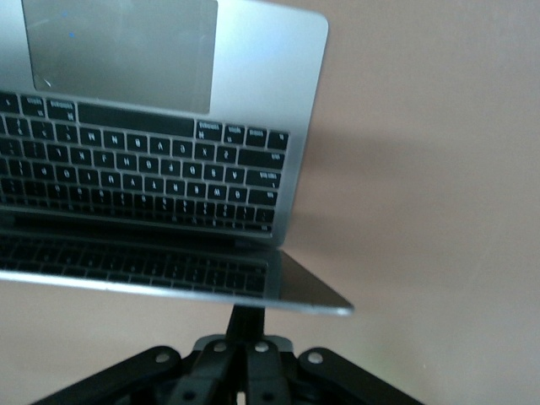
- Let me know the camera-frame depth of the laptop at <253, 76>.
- 10.2 in
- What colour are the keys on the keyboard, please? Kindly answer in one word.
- Black
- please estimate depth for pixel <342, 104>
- 11.1 in
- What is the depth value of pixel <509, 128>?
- 11.9 in
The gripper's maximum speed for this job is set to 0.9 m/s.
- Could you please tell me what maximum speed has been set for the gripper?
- It is 0.9 m/s.
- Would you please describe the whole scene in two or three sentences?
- A silver laptop lies open at the upper left, seen upside down, with its keyboard and trackpad facing the camera and its screen tilted to a narrow sliver. The surface around it is plain and beige-pink with soft shadows. A black mechanical gripper with visible bolts reaches in from the bottom edge.
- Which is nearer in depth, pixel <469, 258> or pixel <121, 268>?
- pixel <121, 268>
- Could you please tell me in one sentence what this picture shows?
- An open silver laptop with black keys appears upside down on a plain, pale surface, with a black gripper at the bottom edge of the view.
